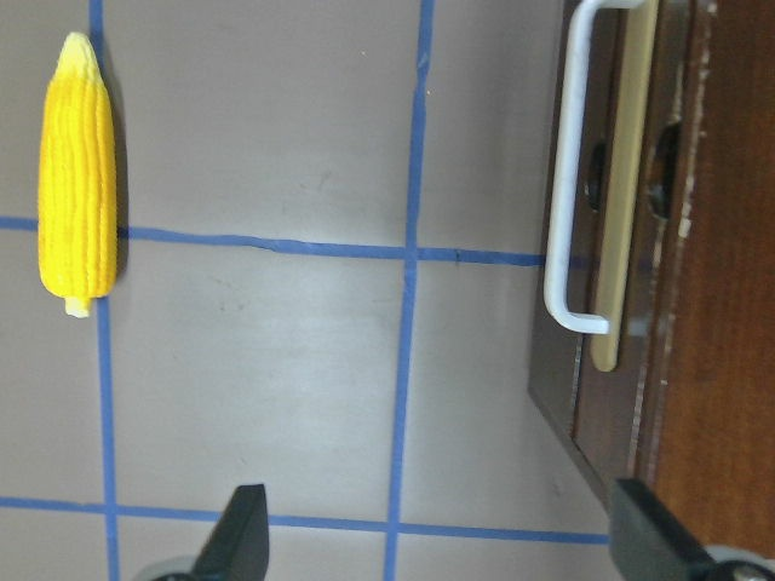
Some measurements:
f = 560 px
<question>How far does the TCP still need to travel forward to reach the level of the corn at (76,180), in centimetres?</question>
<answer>25</answer>
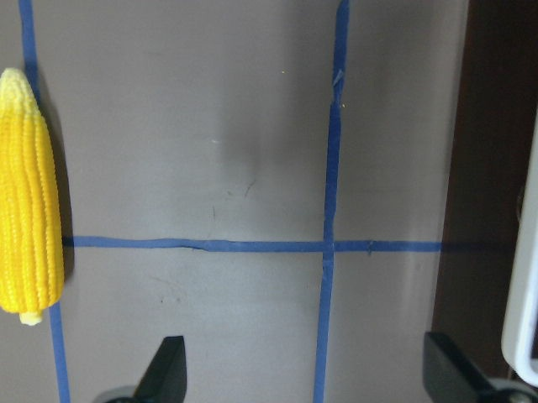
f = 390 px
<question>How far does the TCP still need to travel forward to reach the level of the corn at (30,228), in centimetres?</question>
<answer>14</answer>
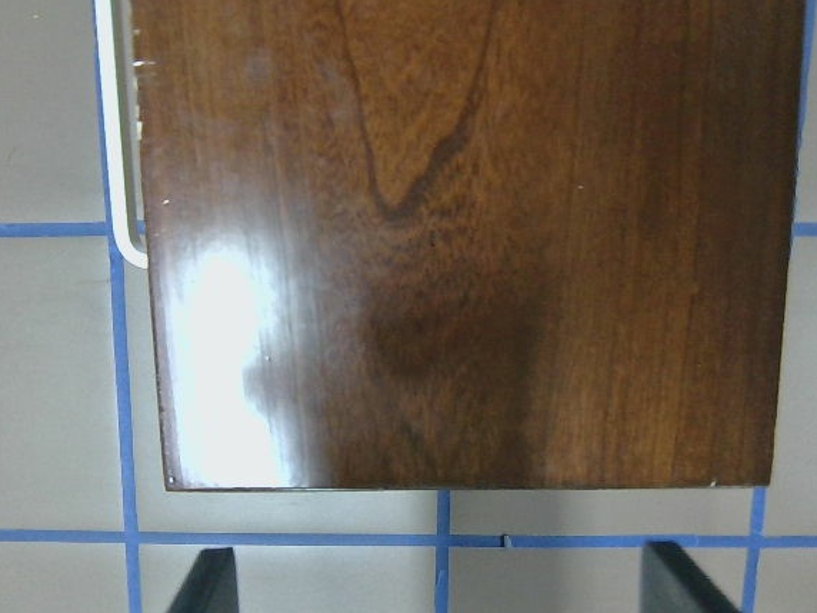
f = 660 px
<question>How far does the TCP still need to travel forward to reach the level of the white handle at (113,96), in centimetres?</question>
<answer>17</answer>
